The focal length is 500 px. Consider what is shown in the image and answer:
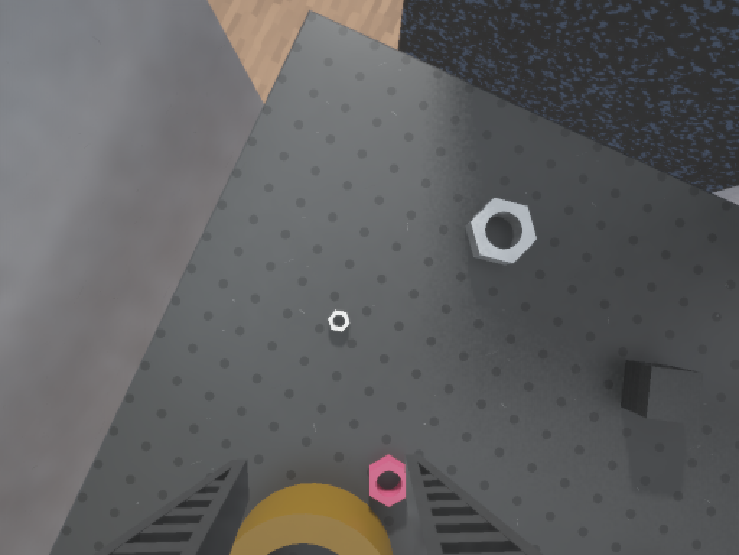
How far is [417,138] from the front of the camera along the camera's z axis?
351mm

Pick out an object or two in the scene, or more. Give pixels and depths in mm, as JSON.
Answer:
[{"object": "nut", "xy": [334, 325], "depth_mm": 339}]

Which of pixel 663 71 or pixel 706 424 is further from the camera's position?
pixel 663 71

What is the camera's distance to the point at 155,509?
0.341 m

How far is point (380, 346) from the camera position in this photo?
34.5cm

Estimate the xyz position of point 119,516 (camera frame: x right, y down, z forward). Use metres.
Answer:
(-0.170, 0.162, 0.341)

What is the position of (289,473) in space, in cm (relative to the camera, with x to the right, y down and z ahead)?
(-5.4, 13.3, 34.2)

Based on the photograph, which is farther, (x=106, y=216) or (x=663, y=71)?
(x=663, y=71)

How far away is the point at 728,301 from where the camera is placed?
346 millimetres

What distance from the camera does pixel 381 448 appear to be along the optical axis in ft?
1.124

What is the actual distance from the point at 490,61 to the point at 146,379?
26.53 inches

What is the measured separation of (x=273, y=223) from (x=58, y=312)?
0.762 feet

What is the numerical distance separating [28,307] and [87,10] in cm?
22.4

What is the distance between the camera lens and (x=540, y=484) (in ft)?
1.121

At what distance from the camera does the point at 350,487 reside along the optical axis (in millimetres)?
342

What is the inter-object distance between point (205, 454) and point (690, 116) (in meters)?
0.725

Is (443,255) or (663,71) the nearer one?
(443,255)

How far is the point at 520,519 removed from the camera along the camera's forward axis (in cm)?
34.1
